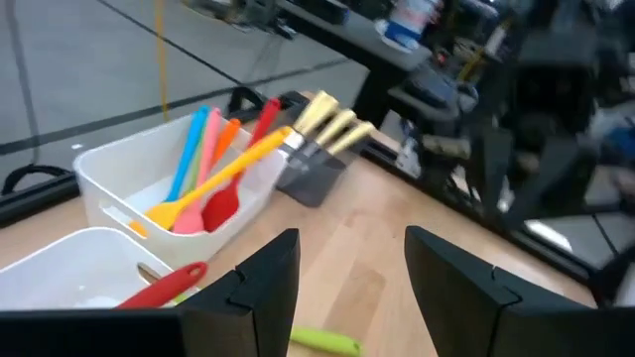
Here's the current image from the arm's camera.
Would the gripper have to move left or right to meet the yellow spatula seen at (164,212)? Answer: left
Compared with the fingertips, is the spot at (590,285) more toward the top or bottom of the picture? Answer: bottom
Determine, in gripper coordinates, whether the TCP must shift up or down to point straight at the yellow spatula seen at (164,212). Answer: down
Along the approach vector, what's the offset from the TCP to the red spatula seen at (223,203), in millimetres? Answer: 256
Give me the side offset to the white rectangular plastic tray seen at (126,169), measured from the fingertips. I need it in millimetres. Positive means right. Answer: -222
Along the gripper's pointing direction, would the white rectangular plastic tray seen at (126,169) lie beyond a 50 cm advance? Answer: no
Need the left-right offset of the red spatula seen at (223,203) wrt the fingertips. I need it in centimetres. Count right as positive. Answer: -12.6
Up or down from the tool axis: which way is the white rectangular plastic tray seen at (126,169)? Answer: down
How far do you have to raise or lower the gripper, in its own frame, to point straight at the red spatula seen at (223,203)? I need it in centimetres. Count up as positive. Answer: -10.1
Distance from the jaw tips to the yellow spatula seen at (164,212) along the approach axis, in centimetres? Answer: 19.6
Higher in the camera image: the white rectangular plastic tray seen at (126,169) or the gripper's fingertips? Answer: the white rectangular plastic tray seen at (126,169)
